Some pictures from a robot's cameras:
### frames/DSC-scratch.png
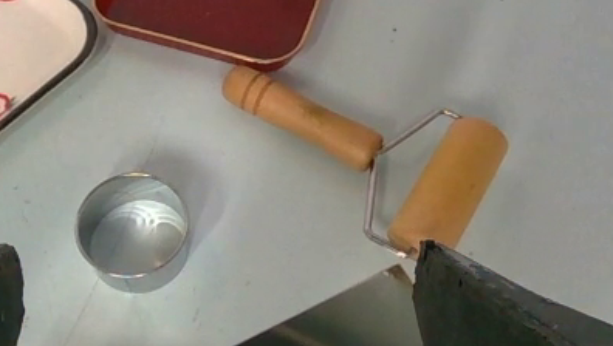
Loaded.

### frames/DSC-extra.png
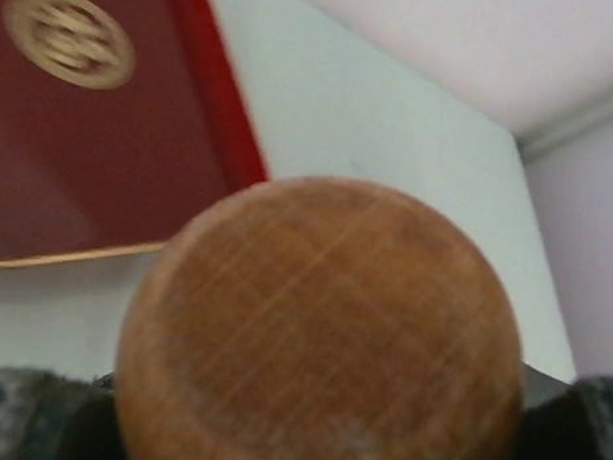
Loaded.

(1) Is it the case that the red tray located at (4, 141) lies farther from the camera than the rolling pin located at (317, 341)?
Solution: Yes
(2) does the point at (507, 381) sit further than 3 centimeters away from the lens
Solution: Yes
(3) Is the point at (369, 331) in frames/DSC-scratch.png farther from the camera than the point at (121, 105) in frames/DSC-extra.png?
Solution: Yes
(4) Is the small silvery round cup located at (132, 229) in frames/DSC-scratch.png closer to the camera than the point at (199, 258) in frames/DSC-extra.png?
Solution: No
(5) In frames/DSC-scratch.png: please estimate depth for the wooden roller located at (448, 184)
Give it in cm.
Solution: 42.4 centimeters
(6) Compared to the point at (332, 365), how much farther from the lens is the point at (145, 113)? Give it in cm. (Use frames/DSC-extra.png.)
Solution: 23.9 centimeters
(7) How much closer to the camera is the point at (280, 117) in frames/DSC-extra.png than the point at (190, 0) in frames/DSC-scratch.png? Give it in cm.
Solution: 14.9 centimeters
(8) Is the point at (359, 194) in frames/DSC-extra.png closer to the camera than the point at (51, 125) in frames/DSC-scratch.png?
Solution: Yes
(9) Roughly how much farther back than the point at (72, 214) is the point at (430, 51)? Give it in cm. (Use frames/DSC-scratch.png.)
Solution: 8.4 centimeters
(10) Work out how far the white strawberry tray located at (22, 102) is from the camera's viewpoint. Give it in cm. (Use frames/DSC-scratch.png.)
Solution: 46.2 centimeters
